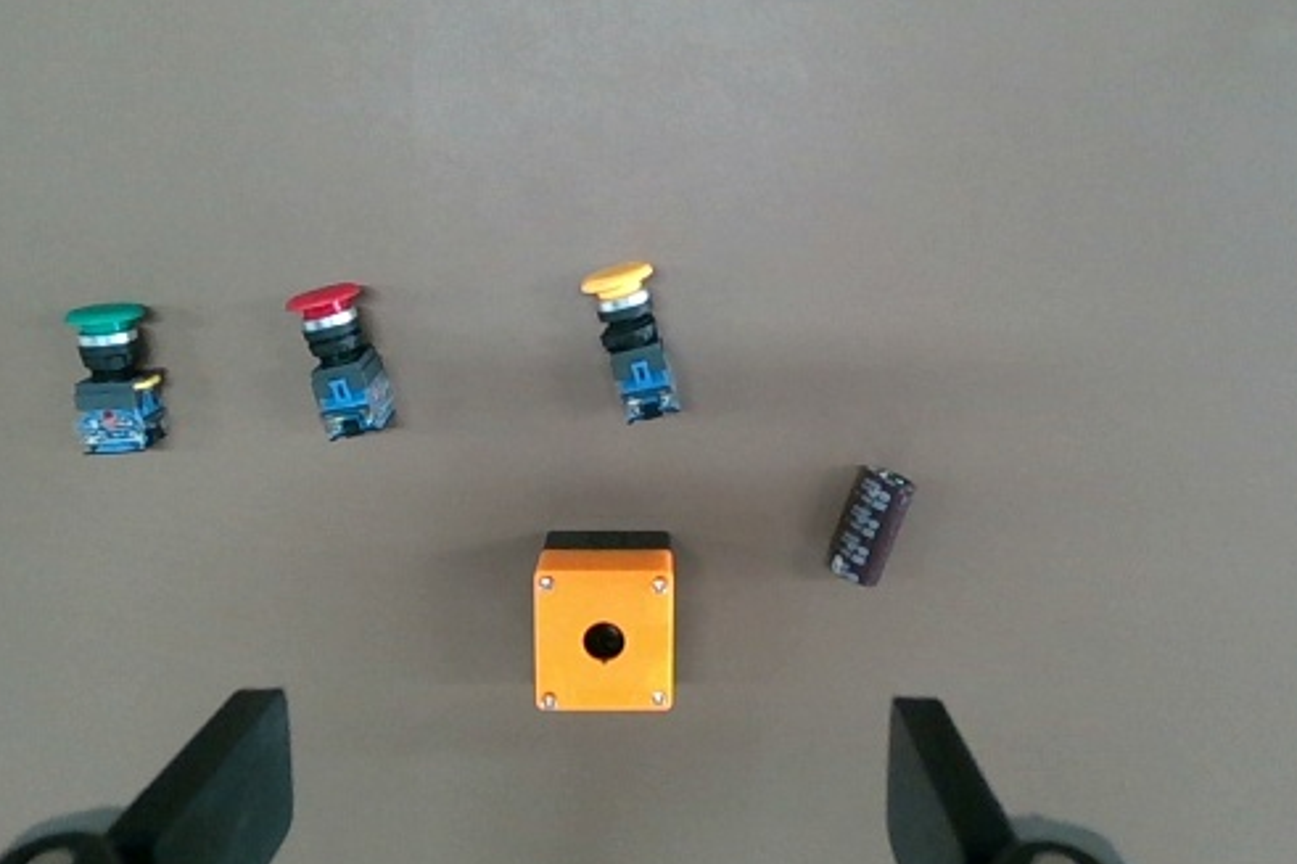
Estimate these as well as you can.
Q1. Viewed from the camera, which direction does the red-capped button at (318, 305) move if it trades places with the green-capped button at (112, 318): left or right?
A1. Left

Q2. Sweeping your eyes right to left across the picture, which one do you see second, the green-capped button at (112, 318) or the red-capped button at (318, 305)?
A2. The green-capped button

